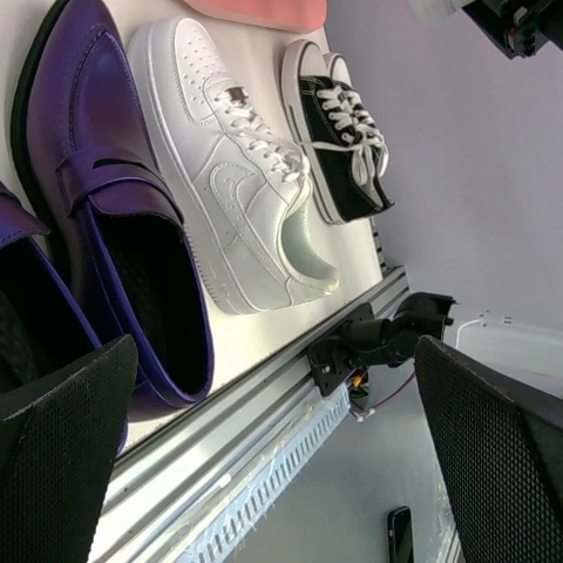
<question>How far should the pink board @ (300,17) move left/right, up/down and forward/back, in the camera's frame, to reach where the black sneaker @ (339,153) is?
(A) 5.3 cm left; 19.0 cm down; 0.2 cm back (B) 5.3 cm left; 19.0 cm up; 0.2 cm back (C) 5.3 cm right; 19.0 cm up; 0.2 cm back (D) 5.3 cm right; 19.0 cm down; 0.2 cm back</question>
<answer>D</answer>
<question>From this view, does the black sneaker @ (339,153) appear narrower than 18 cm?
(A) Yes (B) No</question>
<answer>A</answer>
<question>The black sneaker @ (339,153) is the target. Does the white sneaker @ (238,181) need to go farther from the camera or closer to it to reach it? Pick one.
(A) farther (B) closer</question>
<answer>A</answer>
